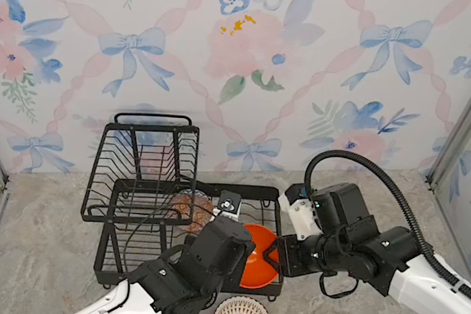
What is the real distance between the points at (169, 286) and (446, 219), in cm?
96.5
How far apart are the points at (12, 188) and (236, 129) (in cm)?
61.7
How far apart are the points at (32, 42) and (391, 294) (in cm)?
85.8
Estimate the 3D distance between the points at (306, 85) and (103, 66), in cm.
46.9
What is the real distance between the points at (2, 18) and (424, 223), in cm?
107.3
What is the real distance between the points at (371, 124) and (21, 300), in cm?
93.9
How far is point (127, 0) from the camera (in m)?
0.91
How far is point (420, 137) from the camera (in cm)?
117.5
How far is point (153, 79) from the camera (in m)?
1.04
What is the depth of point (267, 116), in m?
1.13
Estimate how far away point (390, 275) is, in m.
0.56
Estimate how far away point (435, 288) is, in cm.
52.0
